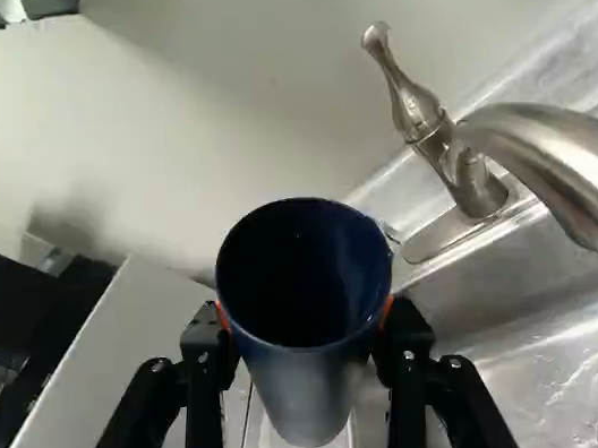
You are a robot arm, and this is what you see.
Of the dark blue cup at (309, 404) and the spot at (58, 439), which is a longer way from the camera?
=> The spot at (58, 439)
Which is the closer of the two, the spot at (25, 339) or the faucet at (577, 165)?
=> The faucet at (577, 165)
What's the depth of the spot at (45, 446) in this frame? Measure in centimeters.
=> 29.0 cm
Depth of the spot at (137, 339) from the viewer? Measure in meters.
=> 0.416 m
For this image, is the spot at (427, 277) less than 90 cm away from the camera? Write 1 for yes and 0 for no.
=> 1
